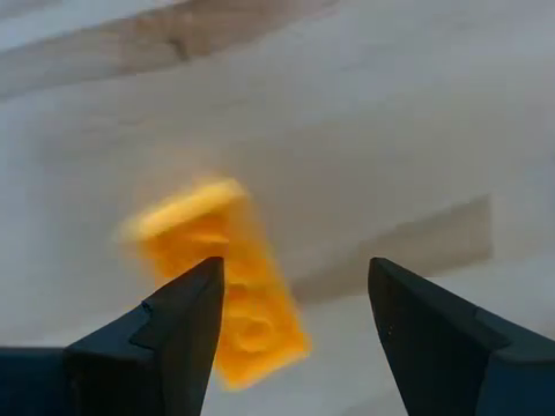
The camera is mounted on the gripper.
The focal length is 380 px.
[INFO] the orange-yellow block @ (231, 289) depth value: 11.6 centimeters
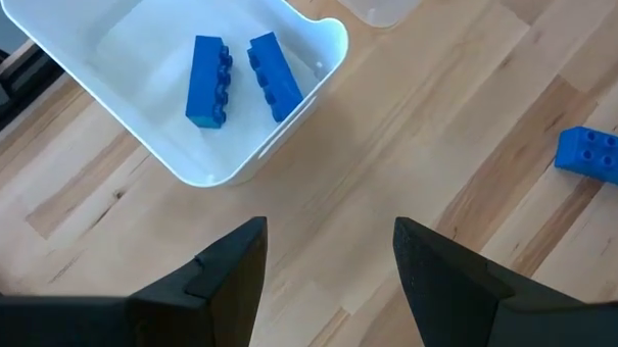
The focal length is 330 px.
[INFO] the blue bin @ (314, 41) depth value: 24.7 centimeters
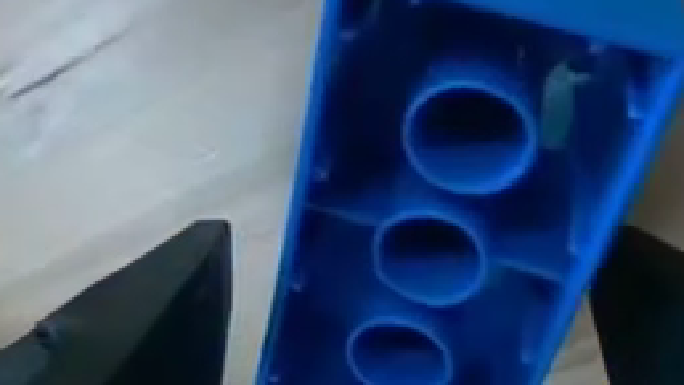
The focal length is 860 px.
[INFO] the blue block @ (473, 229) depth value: 9.0 centimeters
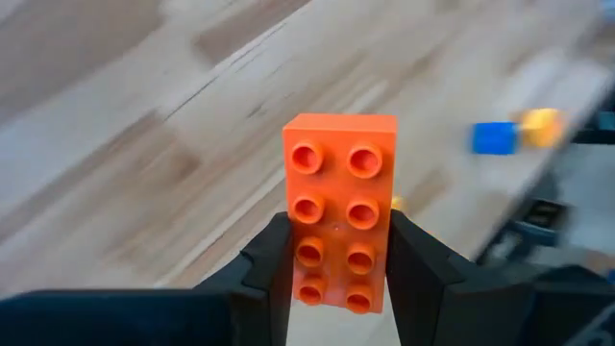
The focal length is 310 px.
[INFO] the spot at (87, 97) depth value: 16.4 centimeters
